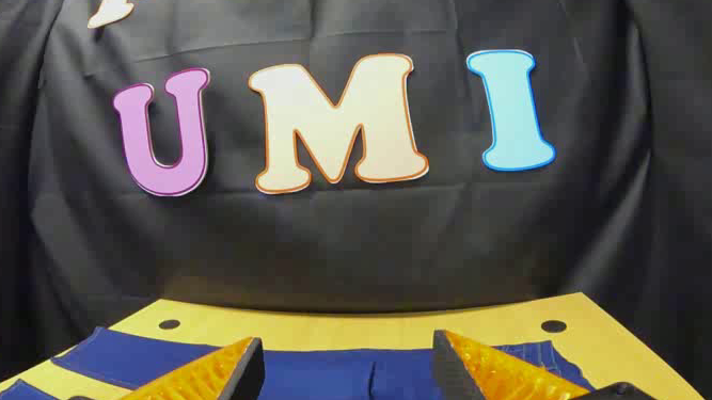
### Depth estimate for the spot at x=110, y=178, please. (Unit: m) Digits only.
0.652

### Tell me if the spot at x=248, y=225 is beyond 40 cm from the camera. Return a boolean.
True

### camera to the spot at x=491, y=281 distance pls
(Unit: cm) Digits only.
64.3

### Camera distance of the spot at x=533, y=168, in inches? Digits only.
23.8

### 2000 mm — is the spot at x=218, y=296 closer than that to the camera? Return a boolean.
True

